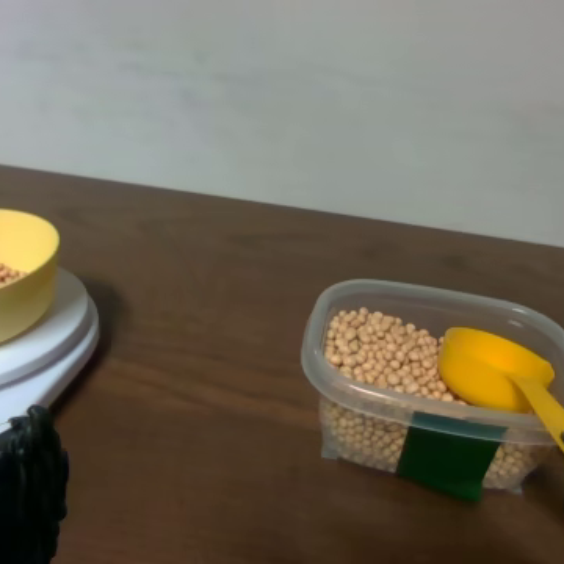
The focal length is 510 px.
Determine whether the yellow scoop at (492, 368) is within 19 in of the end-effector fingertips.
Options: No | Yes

Yes

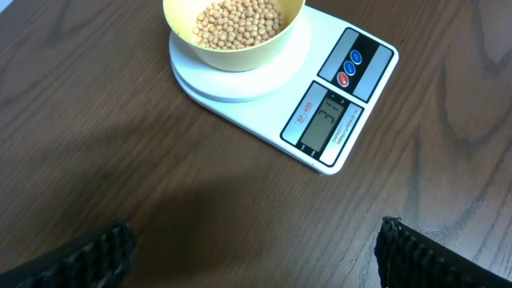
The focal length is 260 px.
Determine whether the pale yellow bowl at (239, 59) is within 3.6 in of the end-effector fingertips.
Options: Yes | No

No

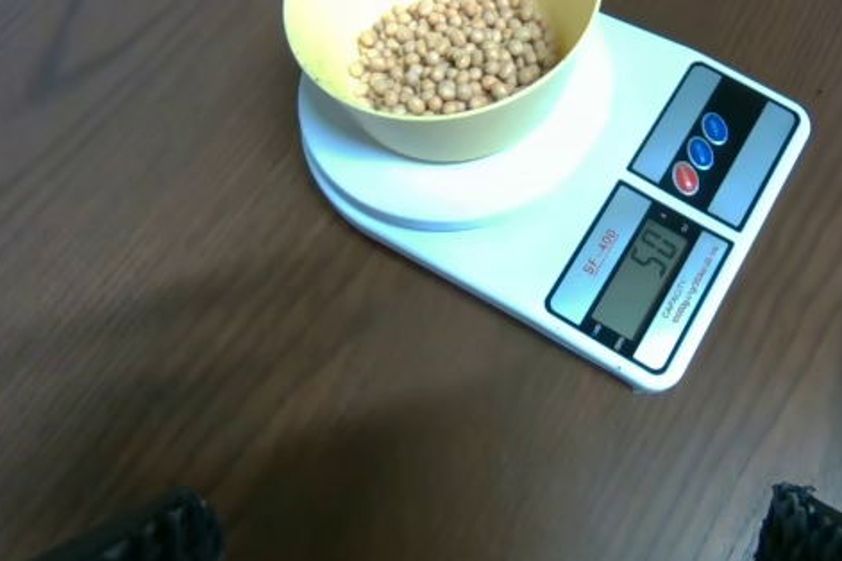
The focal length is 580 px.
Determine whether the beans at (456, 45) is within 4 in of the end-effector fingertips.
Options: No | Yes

No

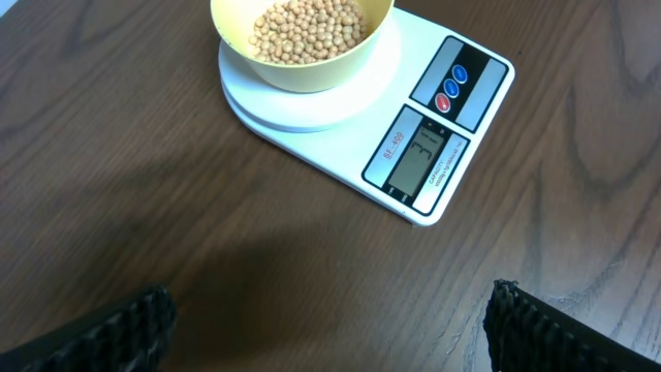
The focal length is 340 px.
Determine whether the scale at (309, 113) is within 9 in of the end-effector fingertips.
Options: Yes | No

Yes

